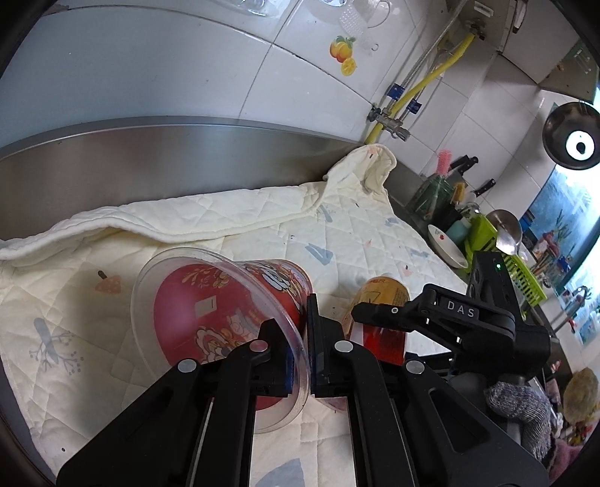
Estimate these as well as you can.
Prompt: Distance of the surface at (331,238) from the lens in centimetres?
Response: 36.4 centimeters

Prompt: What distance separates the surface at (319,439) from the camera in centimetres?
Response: 13.7 centimeters

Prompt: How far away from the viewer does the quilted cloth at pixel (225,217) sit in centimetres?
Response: 25.8 centimeters

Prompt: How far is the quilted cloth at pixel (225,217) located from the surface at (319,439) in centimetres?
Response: 24.7 centimeters

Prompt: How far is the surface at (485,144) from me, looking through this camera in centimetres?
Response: 67.7 centimeters

